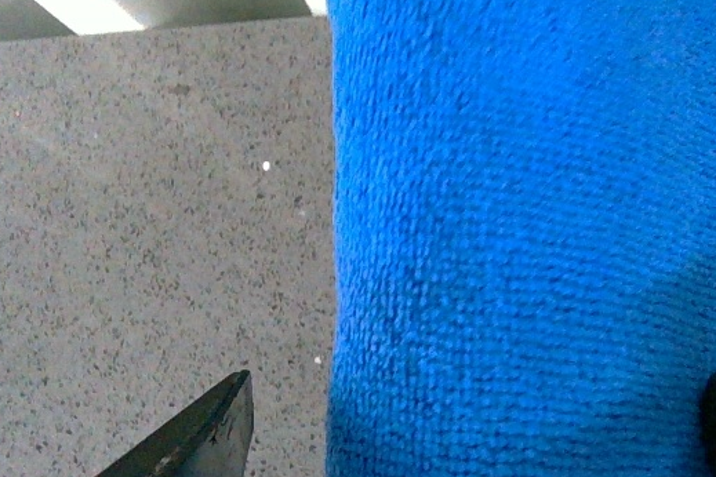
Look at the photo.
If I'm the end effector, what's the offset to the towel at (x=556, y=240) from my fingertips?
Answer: 1.4 cm right, 2.9 cm up, 0.5 cm forward
